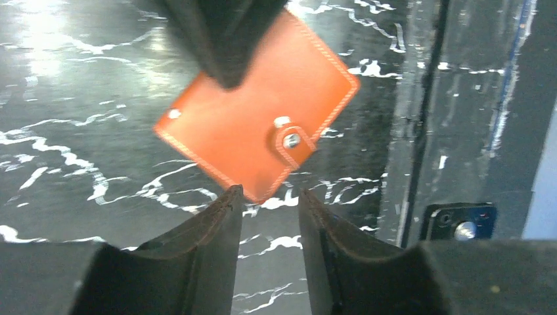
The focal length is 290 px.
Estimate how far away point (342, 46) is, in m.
0.19
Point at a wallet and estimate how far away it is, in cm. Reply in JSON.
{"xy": [246, 129], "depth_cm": 17.6}
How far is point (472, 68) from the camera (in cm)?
21.9
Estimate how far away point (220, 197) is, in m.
0.13
